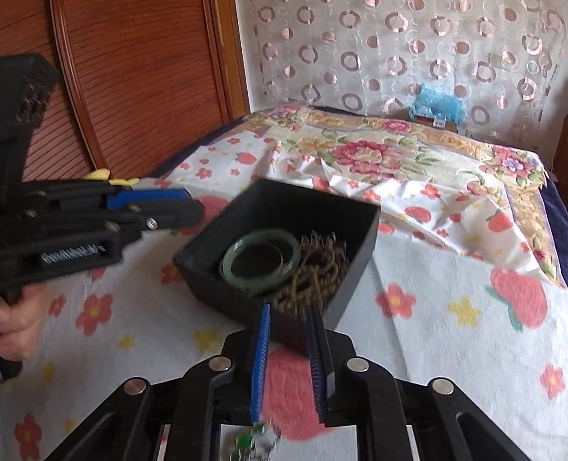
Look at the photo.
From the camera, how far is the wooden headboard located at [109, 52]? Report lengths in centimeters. Roughly 65.2 cm.
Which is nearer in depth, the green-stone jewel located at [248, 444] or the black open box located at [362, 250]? The green-stone jewel.
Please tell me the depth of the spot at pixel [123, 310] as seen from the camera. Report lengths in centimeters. Roughly 24.0 cm.
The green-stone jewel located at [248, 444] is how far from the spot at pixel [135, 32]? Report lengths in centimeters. Roughly 114.8 cm.
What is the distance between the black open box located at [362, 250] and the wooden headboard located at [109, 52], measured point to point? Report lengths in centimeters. Roughly 100.4 cm.
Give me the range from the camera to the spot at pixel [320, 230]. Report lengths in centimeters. Roughly 26.3 cm.
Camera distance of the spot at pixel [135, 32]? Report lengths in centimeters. Roughly 70.3 cm.
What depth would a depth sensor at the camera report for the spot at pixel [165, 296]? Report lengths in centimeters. Roughly 24.9 cm.
